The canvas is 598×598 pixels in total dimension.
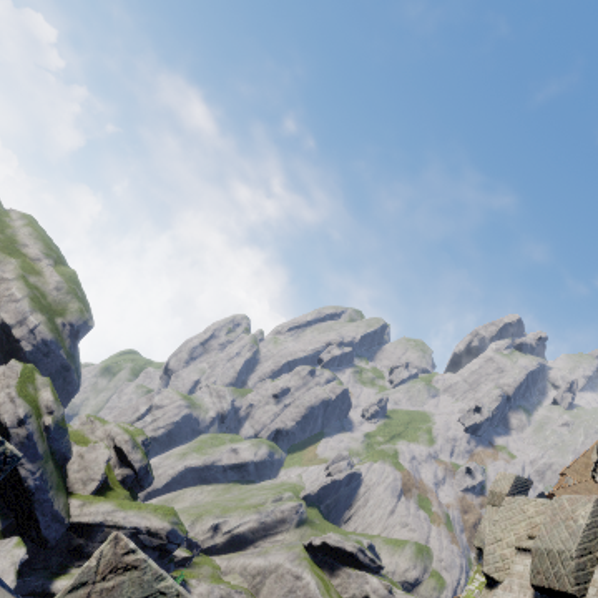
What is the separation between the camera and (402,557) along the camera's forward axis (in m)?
81.2

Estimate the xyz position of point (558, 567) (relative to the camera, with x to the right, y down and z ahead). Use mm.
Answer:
(5018, 5002, 10084)

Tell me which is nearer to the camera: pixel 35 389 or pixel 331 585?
pixel 35 389

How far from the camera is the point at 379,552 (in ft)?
265

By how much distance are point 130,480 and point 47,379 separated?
54.8ft

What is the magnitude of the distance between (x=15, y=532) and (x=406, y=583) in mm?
50456

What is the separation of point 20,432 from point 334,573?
39.1 metres

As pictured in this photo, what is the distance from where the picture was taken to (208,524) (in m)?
77.8

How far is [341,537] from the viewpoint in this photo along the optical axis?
230 feet

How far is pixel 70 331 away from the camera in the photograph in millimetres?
84141

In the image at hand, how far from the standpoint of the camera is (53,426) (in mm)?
57674

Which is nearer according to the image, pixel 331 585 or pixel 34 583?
pixel 34 583

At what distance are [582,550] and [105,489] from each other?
6136cm

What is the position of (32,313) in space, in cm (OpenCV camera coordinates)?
(-3359, 91, 7744)

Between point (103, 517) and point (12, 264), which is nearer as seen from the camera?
point (103, 517)

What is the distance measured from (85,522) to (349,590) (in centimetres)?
3052

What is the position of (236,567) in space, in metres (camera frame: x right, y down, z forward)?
(-6.30, 31.75, 71.61)

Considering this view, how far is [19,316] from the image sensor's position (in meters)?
76.8

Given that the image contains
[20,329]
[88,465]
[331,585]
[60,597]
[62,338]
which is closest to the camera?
[60,597]

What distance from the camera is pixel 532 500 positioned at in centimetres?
1290

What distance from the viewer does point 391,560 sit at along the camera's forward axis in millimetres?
80380

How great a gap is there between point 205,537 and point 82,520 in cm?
2260

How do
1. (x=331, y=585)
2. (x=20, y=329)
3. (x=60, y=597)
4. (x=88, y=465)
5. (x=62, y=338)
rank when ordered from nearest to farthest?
(x=60, y=597) < (x=88, y=465) < (x=331, y=585) < (x=20, y=329) < (x=62, y=338)
